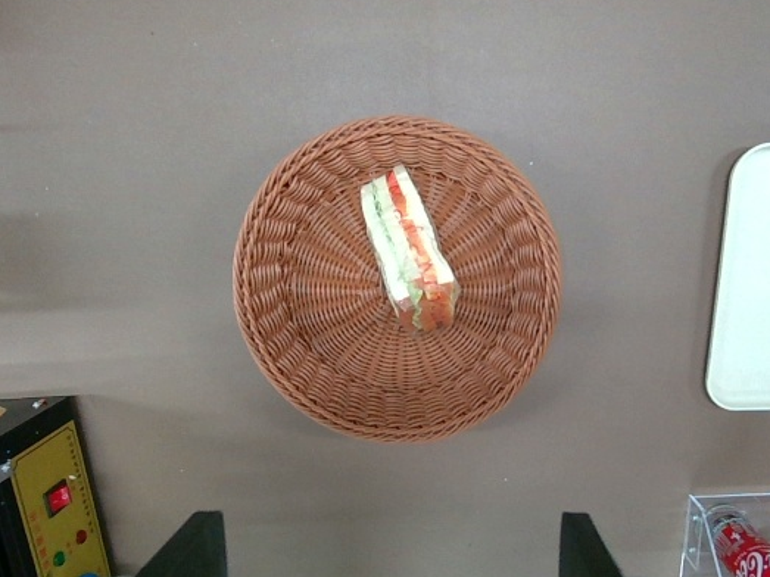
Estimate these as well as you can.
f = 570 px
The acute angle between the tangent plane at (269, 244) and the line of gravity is 28 degrees.
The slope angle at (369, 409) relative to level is 58 degrees.
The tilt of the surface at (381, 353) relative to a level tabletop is 2 degrees.
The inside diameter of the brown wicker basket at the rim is 10.8 in.
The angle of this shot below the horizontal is 80 degrees.
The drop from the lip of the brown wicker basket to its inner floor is 1.7 in.
